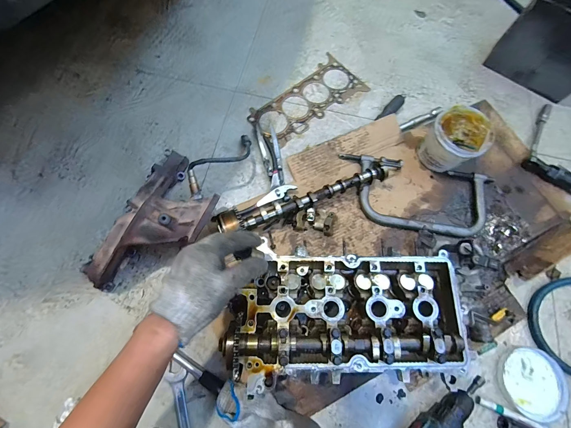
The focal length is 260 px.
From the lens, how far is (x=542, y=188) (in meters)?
0.636

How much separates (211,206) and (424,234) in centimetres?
43.4

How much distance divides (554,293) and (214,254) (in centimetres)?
71.6

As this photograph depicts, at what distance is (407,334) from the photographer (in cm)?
42.0

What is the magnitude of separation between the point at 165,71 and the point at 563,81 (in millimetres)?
1046

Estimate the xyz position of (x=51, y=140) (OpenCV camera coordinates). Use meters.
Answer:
(-0.551, -0.174, 0.616)

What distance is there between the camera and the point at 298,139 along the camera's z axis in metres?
0.656

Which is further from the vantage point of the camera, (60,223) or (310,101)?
(310,101)

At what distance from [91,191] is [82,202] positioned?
2.9 cm

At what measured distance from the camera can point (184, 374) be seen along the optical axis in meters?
0.475

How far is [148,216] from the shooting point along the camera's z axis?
44.8 cm

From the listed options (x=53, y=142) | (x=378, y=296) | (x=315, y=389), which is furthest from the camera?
(x=53, y=142)

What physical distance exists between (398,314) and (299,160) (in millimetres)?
378

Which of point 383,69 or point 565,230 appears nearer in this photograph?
point 565,230

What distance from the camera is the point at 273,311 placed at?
402 mm

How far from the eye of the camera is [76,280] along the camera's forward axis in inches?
20.37

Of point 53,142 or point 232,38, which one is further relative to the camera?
point 232,38

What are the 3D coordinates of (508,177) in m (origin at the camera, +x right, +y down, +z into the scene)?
(0.544, -0.090, 0.639)

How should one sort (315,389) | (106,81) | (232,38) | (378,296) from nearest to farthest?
1. (378,296)
2. (315,389)
3. (106,81)
4. (232,38)

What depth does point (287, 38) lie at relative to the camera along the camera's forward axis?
77.3 centimetres

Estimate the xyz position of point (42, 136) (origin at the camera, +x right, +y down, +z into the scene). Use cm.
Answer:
(-57.5, -18.4, 61.9)

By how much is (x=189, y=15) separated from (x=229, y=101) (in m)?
0.352

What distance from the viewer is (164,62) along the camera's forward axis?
2.346 feet
